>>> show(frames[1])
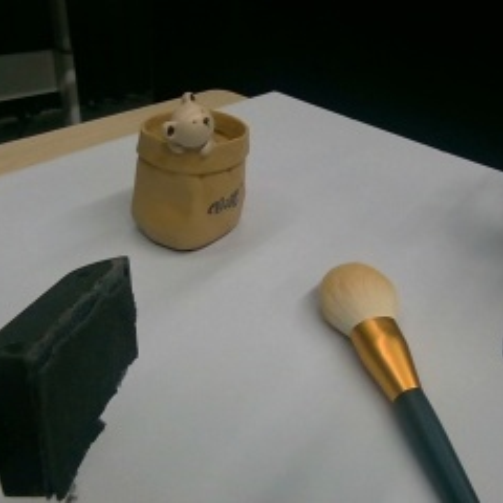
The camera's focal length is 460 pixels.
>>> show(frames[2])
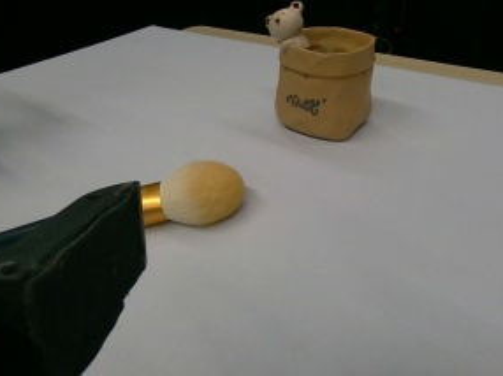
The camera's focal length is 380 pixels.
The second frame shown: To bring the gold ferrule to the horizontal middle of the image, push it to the right.
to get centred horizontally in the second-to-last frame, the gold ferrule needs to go left.
